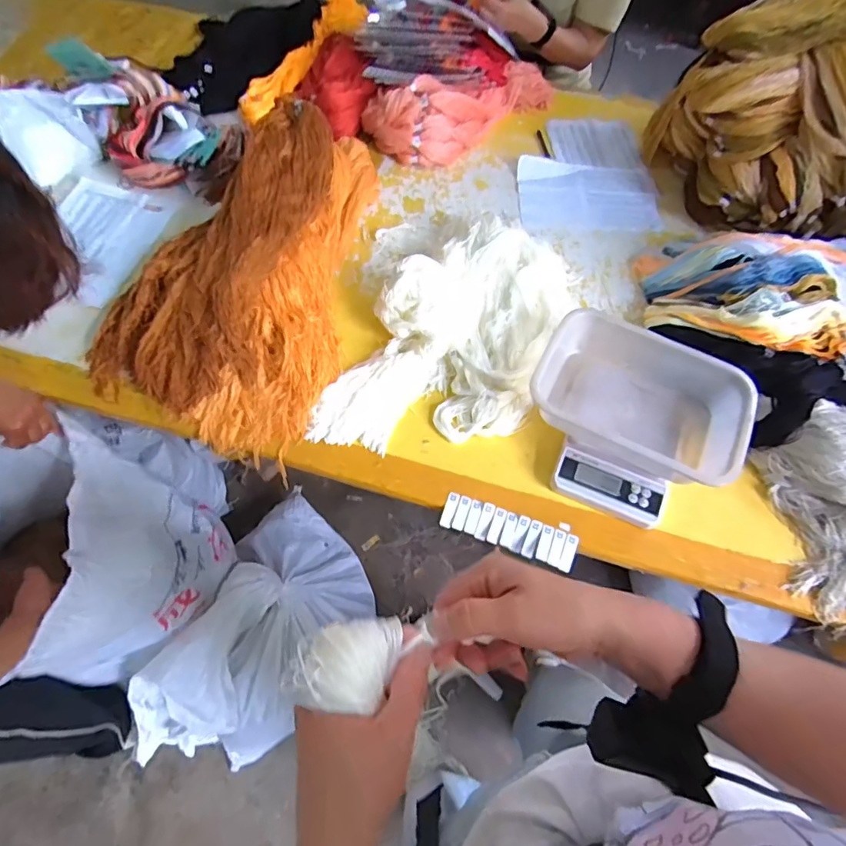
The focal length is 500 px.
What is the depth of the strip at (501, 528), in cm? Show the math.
Opposite edges: (444, 505), (576, 554)
Real size ~ 19.0 cm
Size in pixels = sqrt((576 - 444)**2 + (554 - 505)**2) = 141 px
Distance = focal length * real size / size in pixels = 500 * 19.0 / 141 = 67.4 cm
